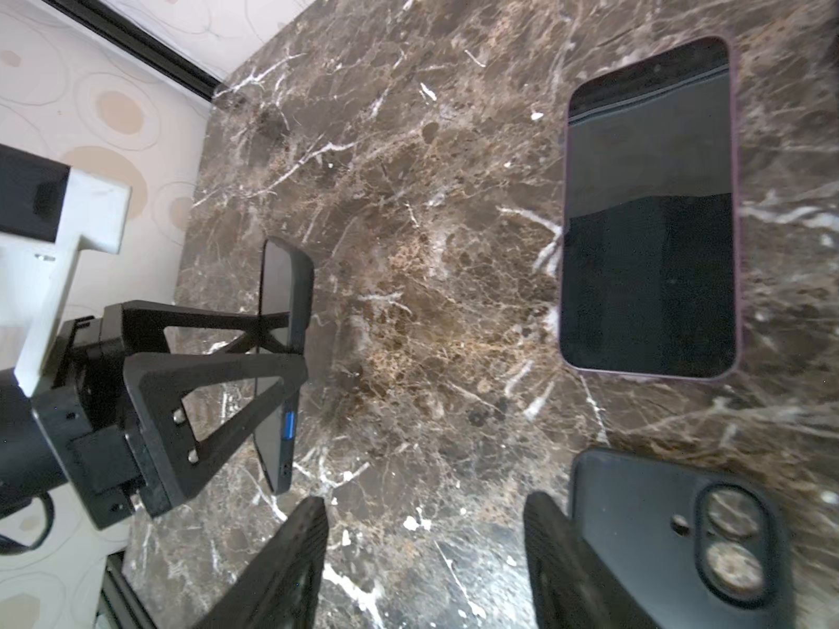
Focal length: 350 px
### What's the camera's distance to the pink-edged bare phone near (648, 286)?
roughly 161 mm

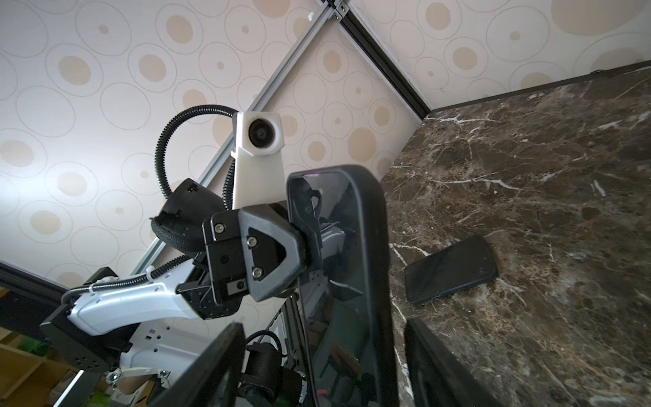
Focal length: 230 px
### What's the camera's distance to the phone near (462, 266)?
roughly 355 mm

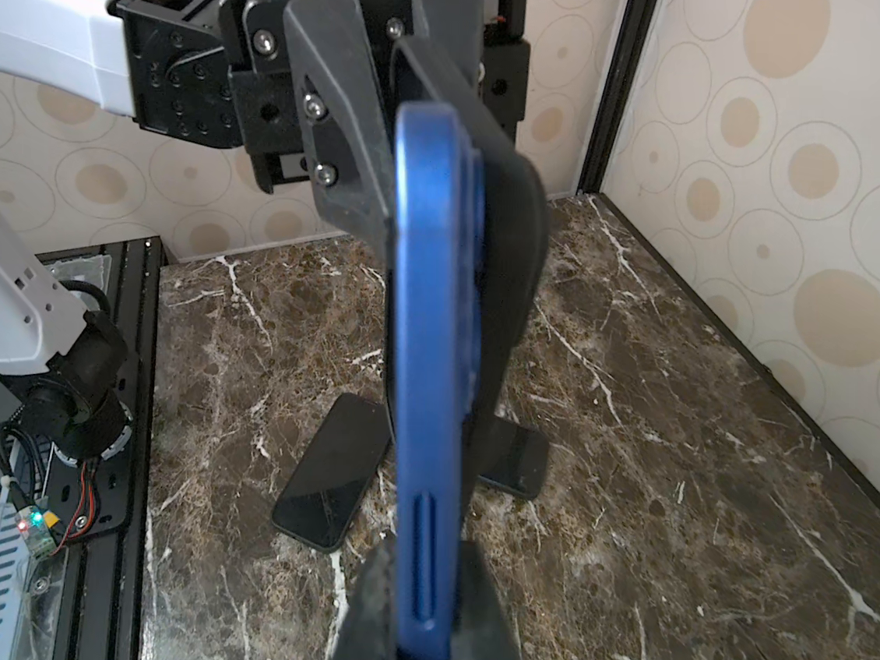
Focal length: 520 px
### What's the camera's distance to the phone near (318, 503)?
roughly 501 mm

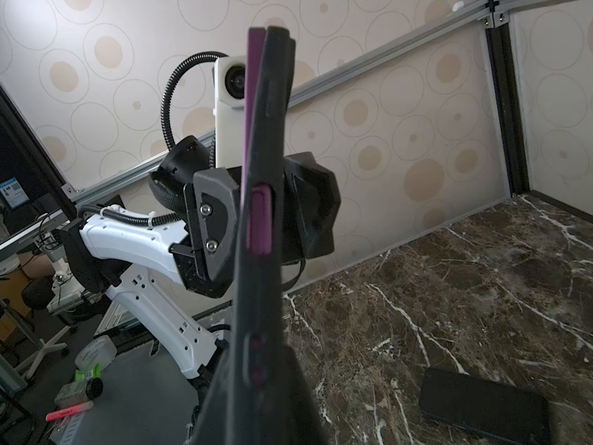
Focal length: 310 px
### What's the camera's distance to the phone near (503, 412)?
roughly 414 mm

